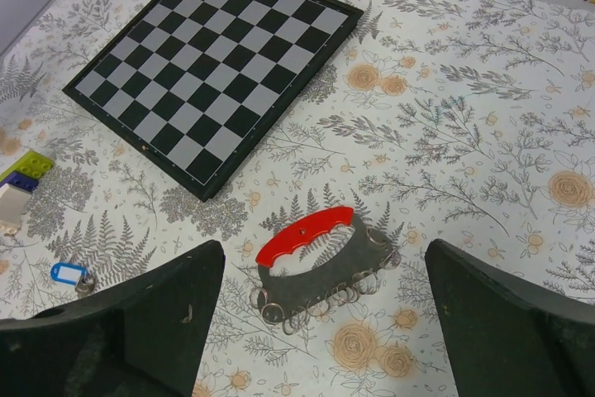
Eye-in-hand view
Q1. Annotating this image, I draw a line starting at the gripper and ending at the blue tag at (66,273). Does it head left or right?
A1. left

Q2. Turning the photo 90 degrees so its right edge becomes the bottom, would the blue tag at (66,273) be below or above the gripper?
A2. above

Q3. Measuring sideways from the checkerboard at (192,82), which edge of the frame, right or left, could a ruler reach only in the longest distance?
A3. right

